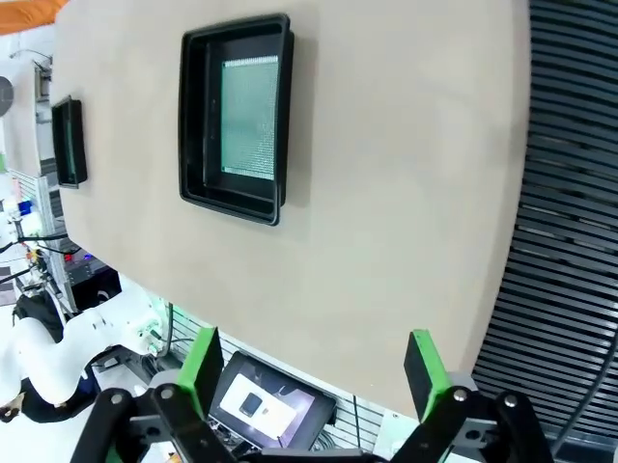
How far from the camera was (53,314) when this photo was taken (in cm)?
150.2

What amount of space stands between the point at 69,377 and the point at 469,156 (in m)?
0.83

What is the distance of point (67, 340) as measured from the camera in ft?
2.13

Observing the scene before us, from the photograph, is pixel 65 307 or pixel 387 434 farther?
pixel 65 307

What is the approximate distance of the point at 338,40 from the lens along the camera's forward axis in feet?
0.83

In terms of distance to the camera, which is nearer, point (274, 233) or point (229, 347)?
point (274, 233)

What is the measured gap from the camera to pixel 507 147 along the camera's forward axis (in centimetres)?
21.0

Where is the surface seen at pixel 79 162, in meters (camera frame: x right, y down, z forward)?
(-0.446, -0.153, 0.557)

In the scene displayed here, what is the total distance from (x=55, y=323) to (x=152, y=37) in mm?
1794

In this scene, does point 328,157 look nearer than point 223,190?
Yes

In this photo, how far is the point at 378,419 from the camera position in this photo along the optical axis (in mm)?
538

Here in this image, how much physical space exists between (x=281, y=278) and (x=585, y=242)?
289 mm

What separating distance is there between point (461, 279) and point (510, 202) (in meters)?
0.07

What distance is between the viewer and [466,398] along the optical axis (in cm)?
9.7

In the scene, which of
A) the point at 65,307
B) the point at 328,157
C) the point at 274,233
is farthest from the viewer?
the point at 65,307

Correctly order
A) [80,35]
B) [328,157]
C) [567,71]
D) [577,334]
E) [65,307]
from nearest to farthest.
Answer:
1. [567,71]
2. [577,334]
3. [328,157]
4. [80,35]
5. [65,307]

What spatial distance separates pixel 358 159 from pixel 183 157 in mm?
194

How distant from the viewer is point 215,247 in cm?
41.3

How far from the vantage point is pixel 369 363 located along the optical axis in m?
0.34

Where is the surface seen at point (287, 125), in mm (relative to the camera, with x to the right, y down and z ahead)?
(-19, -103, 297)

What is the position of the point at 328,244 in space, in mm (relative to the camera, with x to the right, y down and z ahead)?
(19, 3, 321)

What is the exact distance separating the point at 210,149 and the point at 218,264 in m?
0.14

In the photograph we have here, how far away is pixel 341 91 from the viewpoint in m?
0.27
